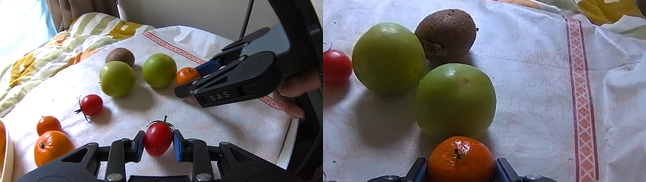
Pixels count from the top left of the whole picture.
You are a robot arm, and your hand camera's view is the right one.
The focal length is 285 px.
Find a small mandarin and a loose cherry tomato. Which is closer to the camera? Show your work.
Small mandarin: pixel (461, 167), depth ~ 12.4 cm
Loose cherry tomato: pixel (333, 67), depth ~ 21.7 cm
Comparison: 12.4 < 21.7
Closer: small mandarin
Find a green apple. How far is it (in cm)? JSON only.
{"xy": [455, 99], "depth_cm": 16.4}
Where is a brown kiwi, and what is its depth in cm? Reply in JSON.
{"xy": [448, 32], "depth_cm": 22.2}
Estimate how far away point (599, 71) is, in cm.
23.6
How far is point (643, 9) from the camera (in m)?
0.991
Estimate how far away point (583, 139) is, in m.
0.192
